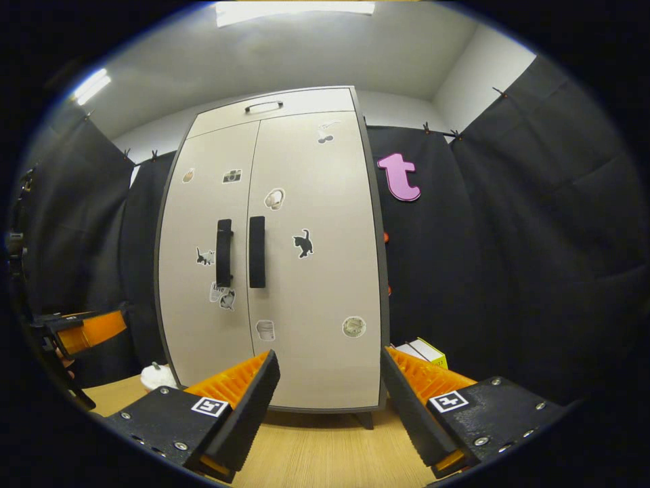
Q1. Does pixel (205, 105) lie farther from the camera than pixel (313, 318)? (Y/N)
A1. Y

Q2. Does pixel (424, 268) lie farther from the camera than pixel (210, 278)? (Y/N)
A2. Y

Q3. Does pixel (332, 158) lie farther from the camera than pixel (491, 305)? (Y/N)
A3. N

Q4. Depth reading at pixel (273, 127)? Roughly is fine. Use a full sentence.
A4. Along the camera's viewing axis, pixel (273, 127) is 469 millimeters out.

